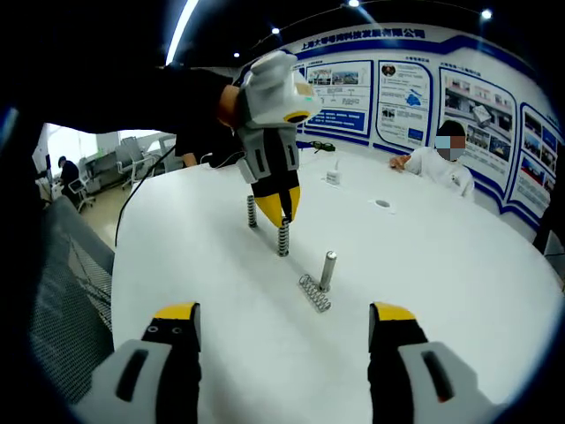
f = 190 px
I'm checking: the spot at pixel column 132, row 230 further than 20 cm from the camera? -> yes
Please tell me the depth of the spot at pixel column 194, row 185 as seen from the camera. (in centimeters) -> about 52.0 cm
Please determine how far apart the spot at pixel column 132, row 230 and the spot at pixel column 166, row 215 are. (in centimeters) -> about 8.9 cm
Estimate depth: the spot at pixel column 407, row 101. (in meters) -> about 1.376 m
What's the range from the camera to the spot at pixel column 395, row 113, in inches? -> about 61.5 in
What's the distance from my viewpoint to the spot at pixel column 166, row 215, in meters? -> about 0.356 m
